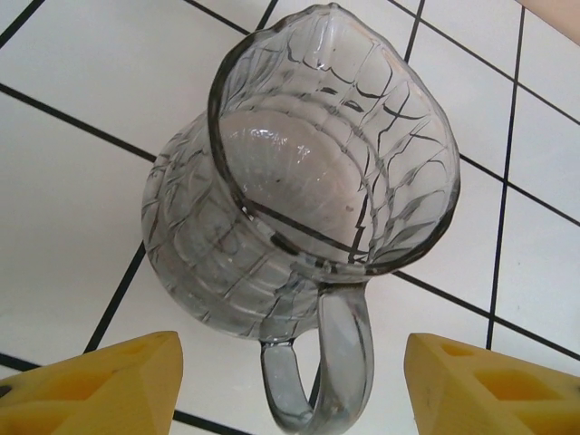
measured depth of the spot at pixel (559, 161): 0.28 metres
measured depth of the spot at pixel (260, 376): 0.16 metres
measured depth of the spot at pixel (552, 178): 0.27 metres
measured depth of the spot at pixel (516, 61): 0.30 metres
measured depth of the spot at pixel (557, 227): 0.26 metres
